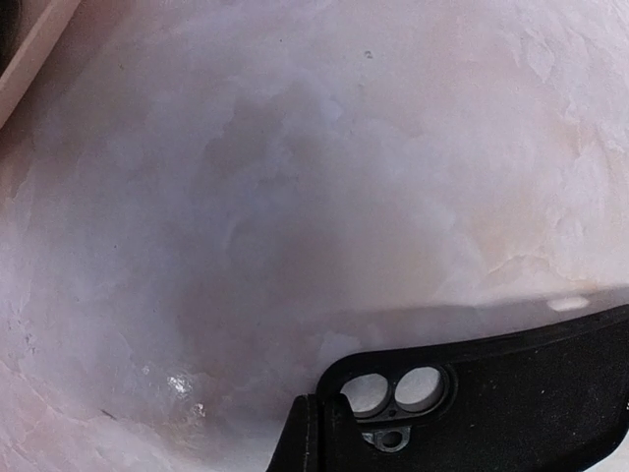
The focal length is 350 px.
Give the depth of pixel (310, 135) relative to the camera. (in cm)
9.7 cm.
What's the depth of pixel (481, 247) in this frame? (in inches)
4.0 in.
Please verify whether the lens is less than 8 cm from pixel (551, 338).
No.
